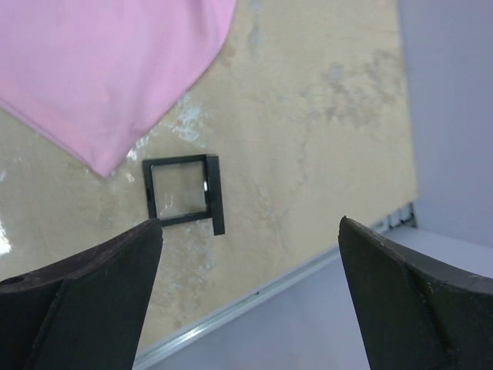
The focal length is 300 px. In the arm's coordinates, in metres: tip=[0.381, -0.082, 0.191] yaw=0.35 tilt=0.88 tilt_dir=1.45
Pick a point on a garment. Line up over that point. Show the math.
Garment: at (93, 69)
Where the gripper would land: (165, 187)
Offset right in the image ≈ -0.061 m
Offset up in the image ≈ 0.110 m
Image right, in the arm's axes = (cos(yaw), sin(yaw)) = (cos(0.35), sin(0.35)) = (0.939, 0.343)
Image up, in the arm's axes = (-sin(yaw), cos(yaw)) = (-0.343, 0.939)
Move = offset right × image right + offset up × image up = -0.061 × (0.939, 0.343) + 0.110 × (-0.343, 0.939) = (-0.095, 0.082) m
Goal = tip + move = (0.381, -0.082) + (-0.095, 0.082) = (0.286, 0.000) m
Distance to move = √((-0.095)² + 0.082²) = 0.125 m
Already lined up (within 0.02 m)? 0.125 ≥ 0.02, so no
